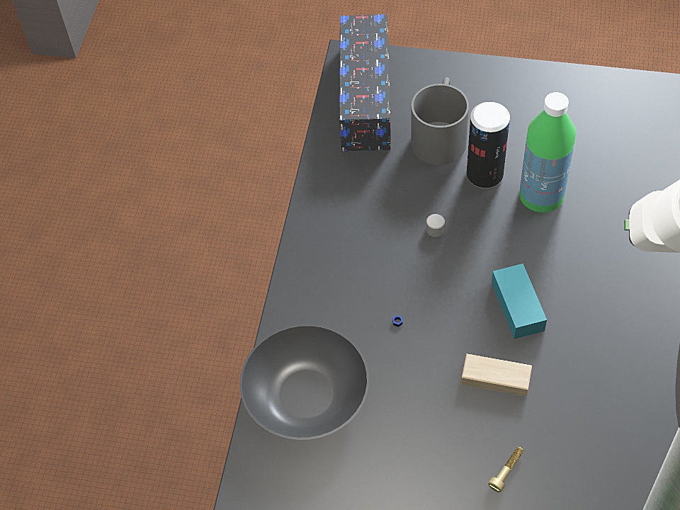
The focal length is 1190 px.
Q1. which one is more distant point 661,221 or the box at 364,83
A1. the box at 364,83

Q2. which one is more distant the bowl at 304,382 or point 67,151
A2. point 67,151

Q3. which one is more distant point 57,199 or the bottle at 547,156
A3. point 57,199

